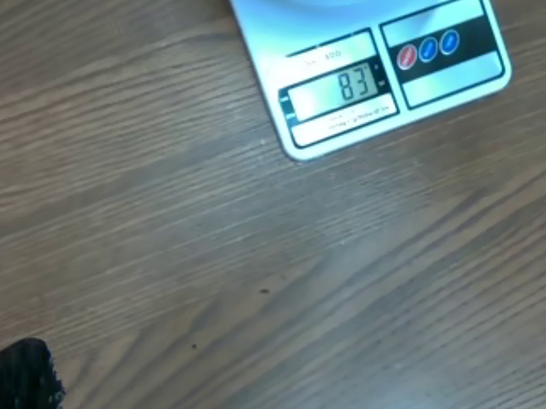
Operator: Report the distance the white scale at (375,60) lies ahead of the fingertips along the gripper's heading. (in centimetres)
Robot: 26.4 cm
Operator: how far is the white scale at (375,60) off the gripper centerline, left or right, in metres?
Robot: Right 0.031 m
